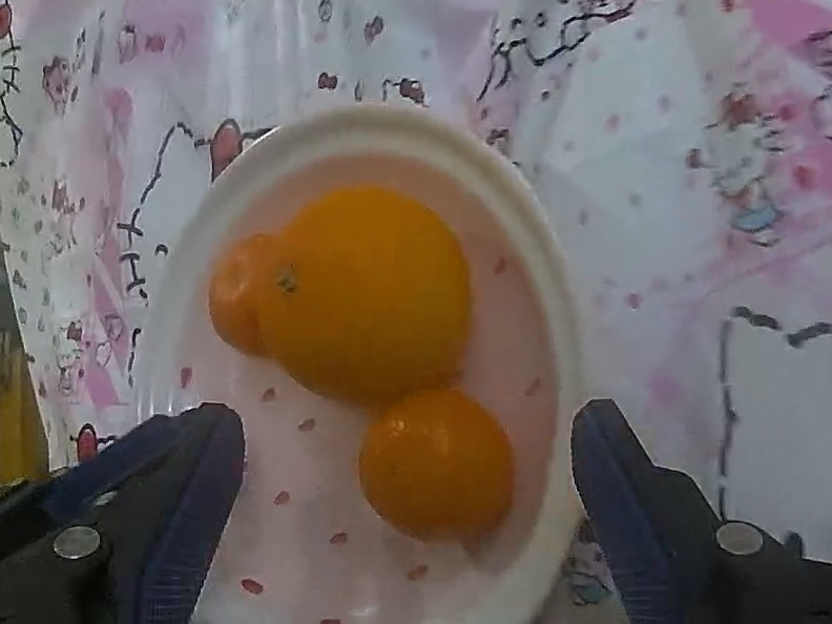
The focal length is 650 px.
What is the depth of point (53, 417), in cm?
33.5
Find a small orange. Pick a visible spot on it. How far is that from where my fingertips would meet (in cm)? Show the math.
Where the fingertips would meet: pixel (413, 428), depth ≈ 12.9 cm
Small orange: pixel (436, 462), depth ≈ 15.9 cm
Forward = object depth − fingertip depth = 15.9 − 12.9 = 3.0 cm
Right of the fingertips ≈ 0.6 cm
Down from the fingertips ≈ 1.8 cm
Distance = √(forward² + right² + down²) = √(3.0² + 0.6² + 1.8²) = 3.5 cm
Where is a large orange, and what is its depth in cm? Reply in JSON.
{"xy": [371, 276], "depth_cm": 16.9}
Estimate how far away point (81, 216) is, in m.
0.327
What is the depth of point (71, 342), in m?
0.306
